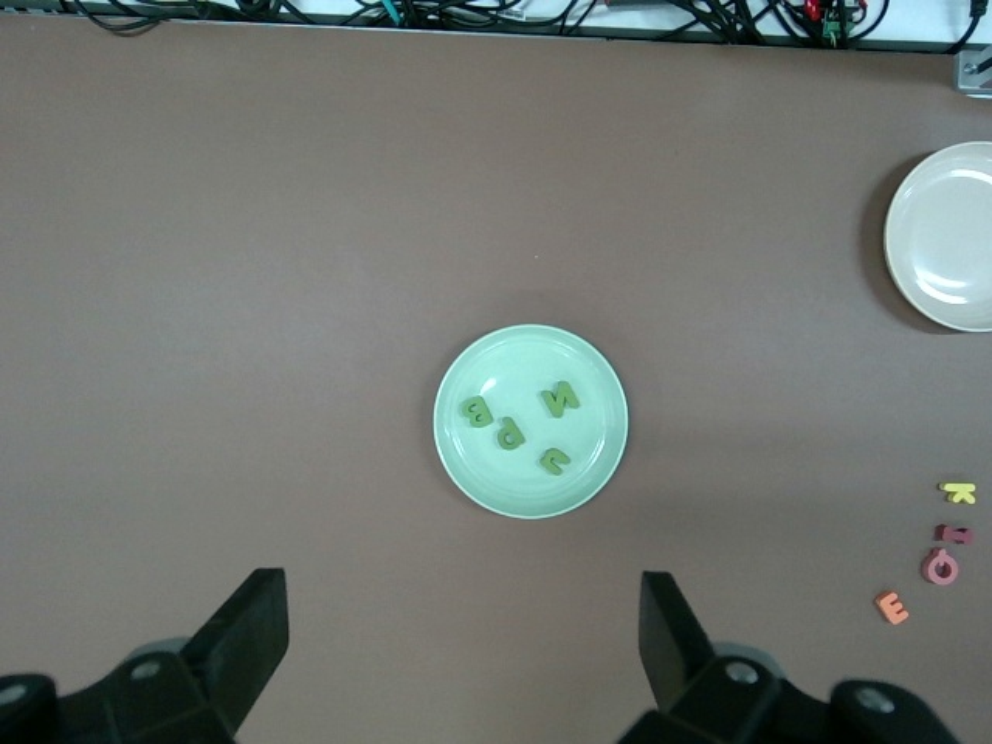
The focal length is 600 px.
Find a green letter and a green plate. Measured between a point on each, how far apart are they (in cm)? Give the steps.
Green letter: at (563, 399), depth ≈ 63.7 cm
Green plate: at (532, 403), depth ≈ 64.0 cm
Difference in the image plane ≈ 3.3 cm
Depth difference = 64.0 - 63.7 = 0.3 cm
Total distance = √(difference in the image plane² + depth difference²) = √(3.3² + 0.3²) = 3.3 cm
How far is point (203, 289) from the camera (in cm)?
63.7
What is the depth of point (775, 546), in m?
0.650
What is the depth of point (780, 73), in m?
0.648
